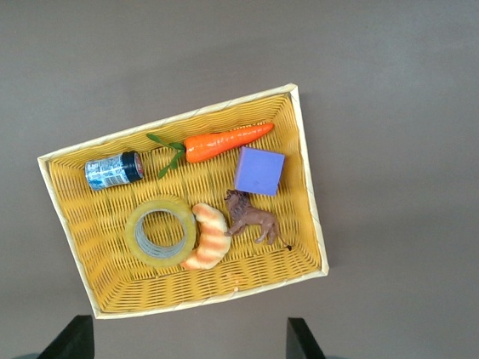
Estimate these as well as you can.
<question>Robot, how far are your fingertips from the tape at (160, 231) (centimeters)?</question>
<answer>approximately 41.3 cm</answer>
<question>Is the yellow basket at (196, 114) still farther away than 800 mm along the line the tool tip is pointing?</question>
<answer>no</answer>
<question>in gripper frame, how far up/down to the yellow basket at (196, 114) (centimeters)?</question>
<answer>up 15.2 cm</answer>
